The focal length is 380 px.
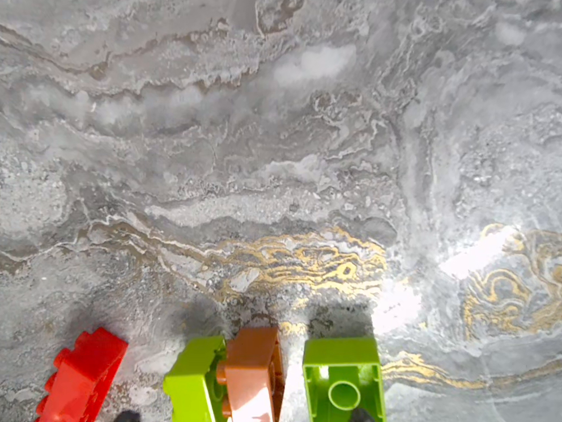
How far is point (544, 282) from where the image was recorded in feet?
0.55

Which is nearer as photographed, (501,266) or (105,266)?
(501,266)

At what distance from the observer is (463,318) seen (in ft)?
0.57

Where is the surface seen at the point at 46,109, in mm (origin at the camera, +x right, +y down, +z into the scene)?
(-118, -47, 181)

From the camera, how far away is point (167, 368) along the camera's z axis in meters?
0.20

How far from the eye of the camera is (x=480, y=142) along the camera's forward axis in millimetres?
159

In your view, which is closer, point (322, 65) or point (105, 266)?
point (322, 65)

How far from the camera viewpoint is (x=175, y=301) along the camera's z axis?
19.3 centimetres

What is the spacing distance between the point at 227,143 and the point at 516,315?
0.14 meters

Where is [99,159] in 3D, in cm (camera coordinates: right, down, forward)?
(-9.1, -2.4, 18.2)

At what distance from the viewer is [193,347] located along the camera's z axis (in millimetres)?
188

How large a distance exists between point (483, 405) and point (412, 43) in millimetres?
151

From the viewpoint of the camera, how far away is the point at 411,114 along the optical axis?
0.16 m

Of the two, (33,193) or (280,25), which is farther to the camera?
(33,193)

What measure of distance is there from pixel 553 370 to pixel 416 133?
112mm

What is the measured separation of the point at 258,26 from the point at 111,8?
0.07 metres

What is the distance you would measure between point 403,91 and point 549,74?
1.99 inches

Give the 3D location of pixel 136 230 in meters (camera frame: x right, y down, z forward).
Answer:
(-0.075, 0.009, 0.188)

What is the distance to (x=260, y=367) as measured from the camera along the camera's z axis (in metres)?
0.16

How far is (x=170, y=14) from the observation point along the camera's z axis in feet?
0.54

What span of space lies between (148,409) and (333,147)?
0.556 feet
